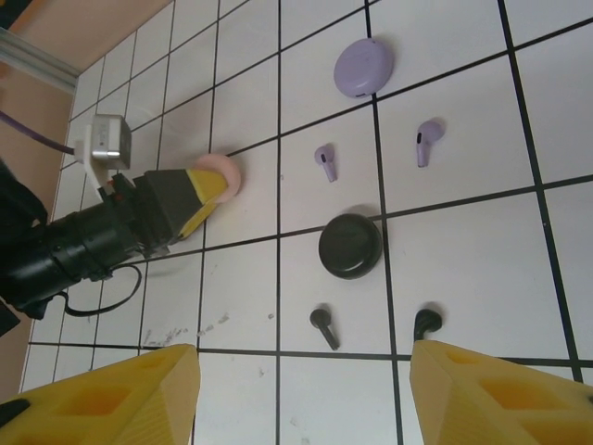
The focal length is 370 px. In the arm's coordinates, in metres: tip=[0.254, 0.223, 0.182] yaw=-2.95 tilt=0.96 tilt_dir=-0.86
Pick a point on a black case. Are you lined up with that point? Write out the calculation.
Black case: at (352, 246)
Going straight down, the gripper lands at: (466, 351)
Error right in the image ~ -0.062 m
Error up in the image ~ 0.074 m
Image right, in the arm's axes = (cos(yaw), sin(yaw)) = (cos(-2.95), sin(-2.95)) = (-0.982, -0.190)
Image up, in the arm's axes = (-sin(yaw), cos(yaw)) = (0.190, -0.982)
Move = error right * image right + error up * image up = -0.062 * (-0.982, -0.190) + 0.074 * (0.190, -0.982) = (0.075, -0.061) m
New position = tip + move = (0.254, 0.223) + (0.075, -0.061) = (0.329, 0.162) m
Distance to move = sqrt(0.075**2 + (-0.061)**2) = 0.097 m
Lined up (within 0.02 m)? 0.097 >= 0.02, so no
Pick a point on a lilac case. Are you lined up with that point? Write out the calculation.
Lilac case: at (362, 67)
Going straight down, the gripper lands at: (466, 351)
Error right in the image ~ -0.038 m
Error up in the image ~ 0.217 m
Image right, in the arm's axes = (cos(yaw), sin(yaw)) = (cos(-2.95), sin(-2.95)) = (-0.982, -0.190)
Image up, in the arm's axes = (-sin(yaw), cos(yaw)) = (0.190, -0.982)
Move = error right * image right + error up * image up = -0.038 * (-0.982, -0.190) + 0.217 * (0.190, -0.982) = (0.079, -0.206) m
New position = tip + move = (0.254, 0.223) + (0.079, -0.206) = (0.333, 0.017) m
Distance to move = sqrt(0.079**2 + (-0.206)**2) = 0.221 m
Lined up (within 0.02 m)? 0.221 >= 0.02, so no
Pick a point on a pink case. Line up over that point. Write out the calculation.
Pink case: at (233, 176)
Going straight down, the gripper lands at: (466, 351)
Error right in the image ~ -0.183 m
Error up in the image ~ 0.165 m
Image right, in the arm's axes = (cos(yaw), sin(yaw)) = (cos(-2.95), sin(-2.95)) = (-0.982, -0.190)
Image up, in the arm's axes = (-sin(yaw), cos(yaw)) = (0.190, -0.982)
Move = error right * image right + error up * image up = -0.183 * (-0.982, -0.190) + 0.165 * (0.190, -0.982) = (0.211, -0.127) m
New position = tip + move = (0.254, 0.223) + (0.211, -0.127) = (0.465, 0.096) m
Distance to move = sqrt(0.211**2 + (-0.127)**2) = 0.246 m
Lined up before moving (within 0.02 m)? 0.246 >= 0.02, so no
